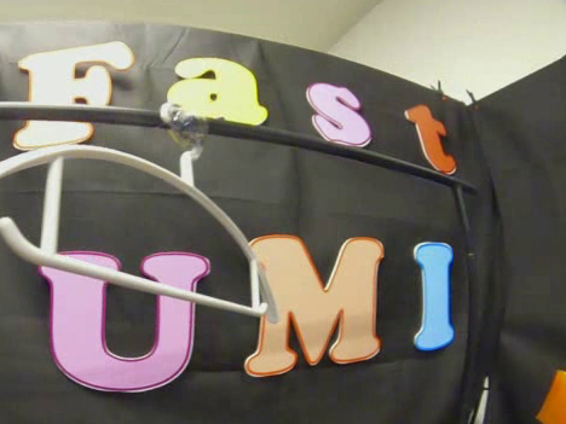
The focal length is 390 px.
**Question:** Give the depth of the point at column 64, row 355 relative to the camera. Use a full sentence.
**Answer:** From the lens, the point at column 64, row 355 is about 21 inches away.

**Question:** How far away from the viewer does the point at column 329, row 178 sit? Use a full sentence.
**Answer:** The point at column 329, row 178 is at a depth of 35 inches.

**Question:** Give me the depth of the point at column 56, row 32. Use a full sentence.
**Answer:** In camera coordinates, the point at column 56, row 32 has a depth of 30 inches.

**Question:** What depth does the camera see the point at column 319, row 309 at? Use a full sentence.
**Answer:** The distance from the camera to the point at column 319, row 309 is 29 inches.

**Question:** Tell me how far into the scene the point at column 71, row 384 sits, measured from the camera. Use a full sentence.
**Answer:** In this image, the depth of the point at column 71, row 384 is roughly 20 inches.

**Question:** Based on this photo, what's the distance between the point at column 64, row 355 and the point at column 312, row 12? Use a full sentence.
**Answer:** Measured point to point, the point at column 64, row 355 and the point at column 312, row 12 are 91 inches apart.

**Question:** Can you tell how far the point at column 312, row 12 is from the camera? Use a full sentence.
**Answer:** The point at column 312, row 12 has a depth from the camera of 81 inches.

